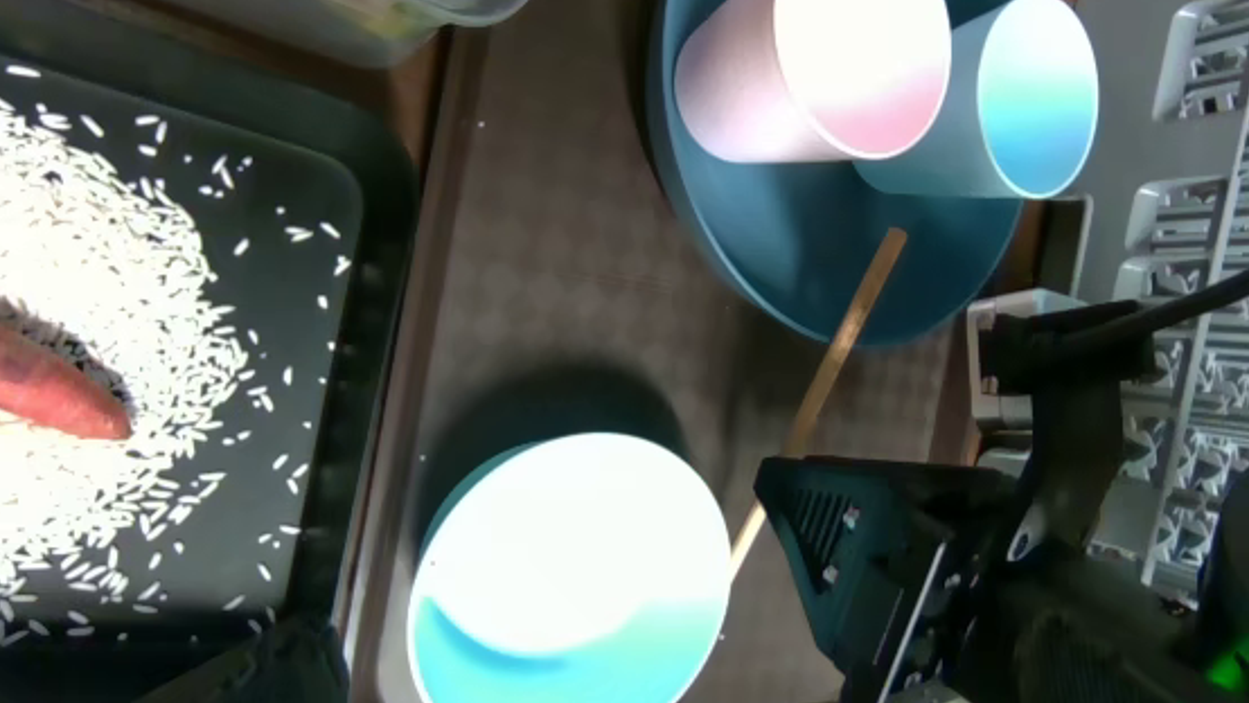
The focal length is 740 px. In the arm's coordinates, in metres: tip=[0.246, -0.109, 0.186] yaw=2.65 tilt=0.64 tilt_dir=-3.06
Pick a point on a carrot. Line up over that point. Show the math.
Carrot: at (7, 375)
Spot straight below the gripper: (391, 430)
Offset right in the image ≈ -0.096 m
Offset up in the image ≈ 0.025 m
Image right, in the arm's axes = (cos(yaw), sin(yaw)) = (cos(2.65), sin(2.65)) = (-0.882, 0.472)
Image up, in the arm's axes = (-sin(yaw), cos(yaw)) = (-0.472, -0.882)
Move = offset right · image right + offset up · image up = -0.096 · (-0.882, 0.472) + 0.025 · (-0.472, -0.882) = (0.073, -0.067) m
Target = tip + move = (0.246, -0.109) + (0.073, -0.067) = (0.319, -0.176) m
Distance to move = √(0.073² + (-0.067)²) = 0.099 m
Lined up before moving (within 0.02 m)? 0.099 ≥ 0.02, so no
